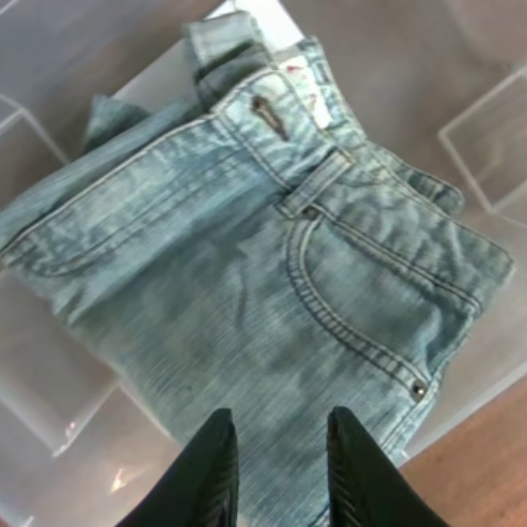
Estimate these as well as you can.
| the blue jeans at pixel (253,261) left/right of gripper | left |
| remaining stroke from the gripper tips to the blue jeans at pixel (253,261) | 6 inches |
